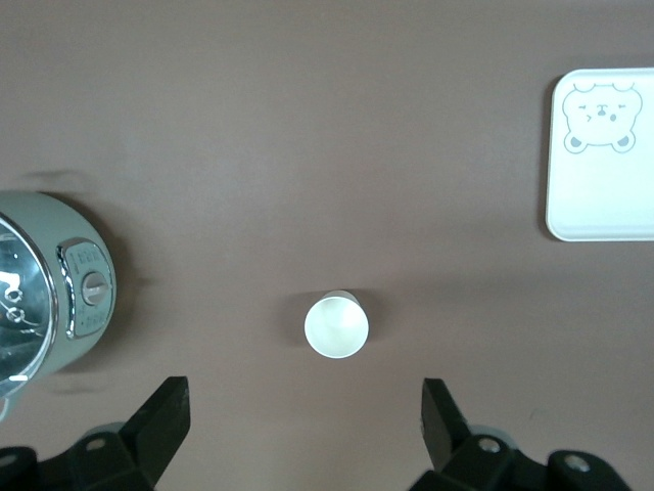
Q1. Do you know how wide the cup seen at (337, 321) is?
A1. Somewhere near 8 cm.

